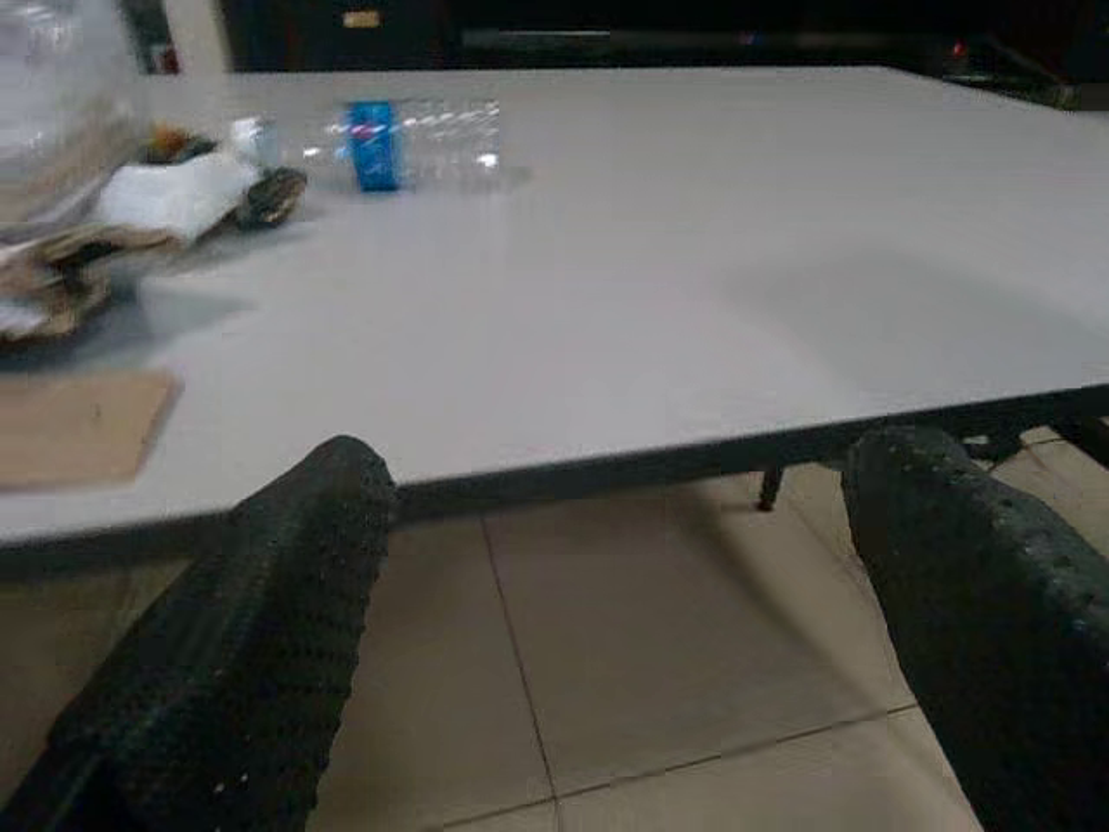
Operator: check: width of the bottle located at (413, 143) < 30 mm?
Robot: nope
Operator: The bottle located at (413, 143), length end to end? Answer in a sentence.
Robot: Judging from the image, the bottle located at (413, 143) is about 144 mm long.
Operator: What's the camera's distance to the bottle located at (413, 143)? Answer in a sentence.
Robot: The bottle located at (413, 143) sits 404 mm from the camera.
